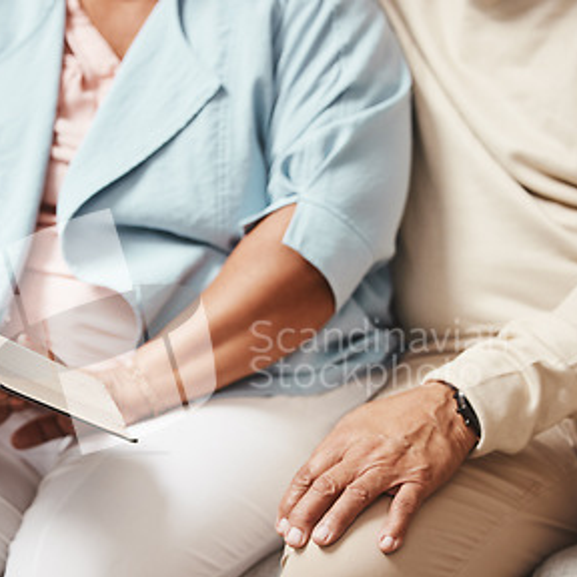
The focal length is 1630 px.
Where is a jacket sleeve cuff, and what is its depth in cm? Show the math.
Location: (325, 245)
Opposite edges: (275, 203), (363, 277)
Size in pixels = √((363 - 275)² + (277 - 203)²) = 115 px
Physical size ≈ 10.3 cm
Distance from the camera = focal length × physical size / size in pixels = 1630 × 10.3 / 115 = 146.0 cm
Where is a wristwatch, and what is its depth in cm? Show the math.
Location: (465, 411)
Opposite edges: (445, 381), (481, 437)
Size in pixels = √((481 - 445)² + (437 - 381)²) = 67 px
Physical size ≈ 5.6 cm
Distance from the camera = focal length × physical size / size in pixels = 1630 × 5.6 / 67 = 136.2 cm
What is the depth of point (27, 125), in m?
1.549
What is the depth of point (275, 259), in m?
1.458
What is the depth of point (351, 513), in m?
1.309
